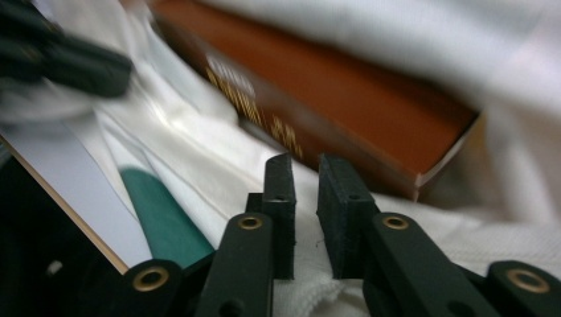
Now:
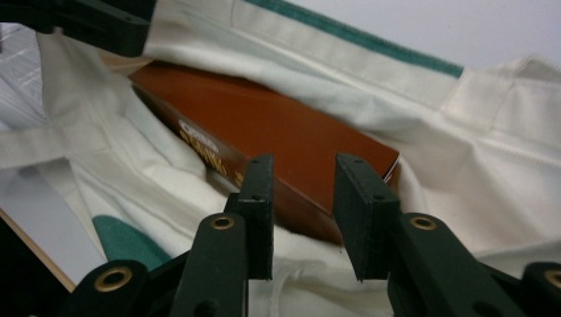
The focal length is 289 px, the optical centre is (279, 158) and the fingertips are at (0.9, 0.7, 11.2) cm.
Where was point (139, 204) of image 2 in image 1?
[167, 164]
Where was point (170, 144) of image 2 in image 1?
[196, 89]
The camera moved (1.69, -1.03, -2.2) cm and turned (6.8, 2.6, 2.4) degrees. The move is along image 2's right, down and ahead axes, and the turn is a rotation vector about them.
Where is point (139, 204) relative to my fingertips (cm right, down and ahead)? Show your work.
Same point in image 1: (167, 164)
Lens distortion: small
Corrected for the turn = (167, 164) rotated by (-6.8, -2.6, -2.4) degrees = (151, 204)
Shift in x = 151 - 139 = 12 px
Pixels from centre = 151 - 279 = -128 px
Depth = (focal length · move right - pixels from centre · move ahead) / shift = (289 · 1.69 - (-128) · (-2.2)) / 12 = (488.41 - 281.6) / 12 = 206.81 / 12 = 17.2 cm
Right of the camera = (x - centre x) · depth / focal length = (139 - 279) · 17.2 / 289 = -8.3 cm
Down from the camera = (y - centre y) · depth / focal length = (204 - 158) · 17.2 / 289 = 2.7 cm
From the fingertips = (right, down, depth) - fingertips = (-8.3, 2.7, 17.2) - (0.9, 0.7, 11.2) = (-9.2, 2.0, 6.0) cm
If I closed now, would that point be between the fingertips? no
